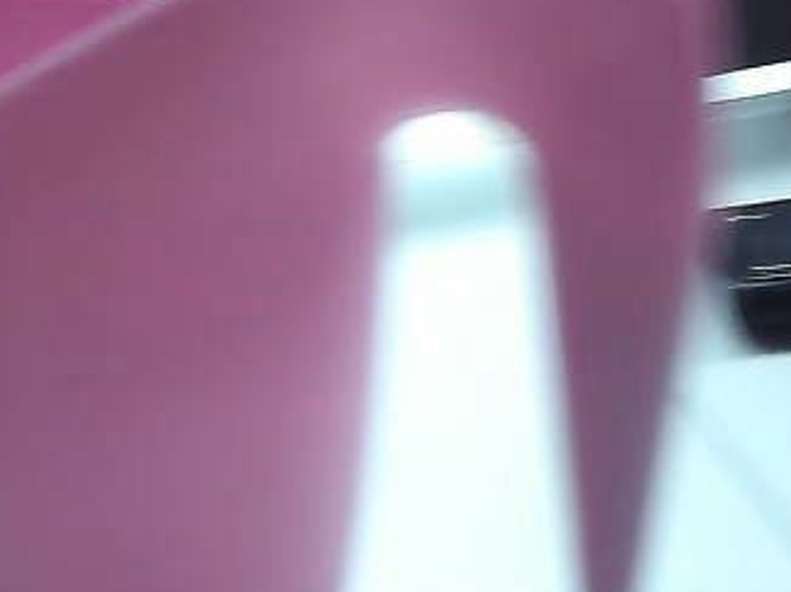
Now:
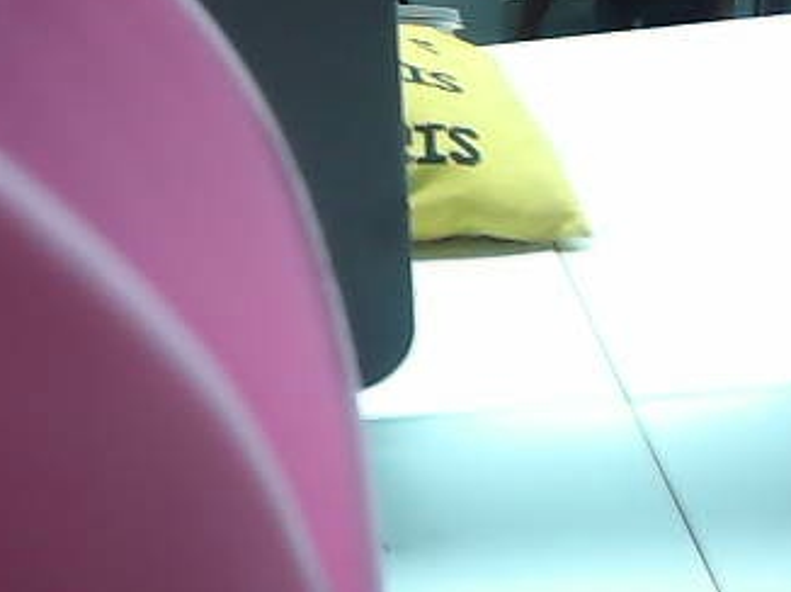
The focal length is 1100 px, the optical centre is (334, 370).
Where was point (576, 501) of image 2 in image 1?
[447, 200]
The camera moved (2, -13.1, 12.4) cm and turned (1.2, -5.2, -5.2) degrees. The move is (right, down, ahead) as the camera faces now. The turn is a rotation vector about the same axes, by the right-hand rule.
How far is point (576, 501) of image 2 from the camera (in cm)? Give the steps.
In image 1: (447, 200)
Lens distortion: small
Without the rotation = (447, 200) rotated by (-1.2, 5.2, 5.2) degrees = (563, 237)
Shift in y = 237 - 501 = -264 px
Pixels from centre = 237 - 370 = -133 px
Depth = (focal length * move down - pixels from centre * move ahead) / shift = (1100 * (-13.1) - (-133) * 12.4) / (-264) = (-14410 - (-1649.2)) / (-264) = -12760.8 / (-264) = 48.3 cm
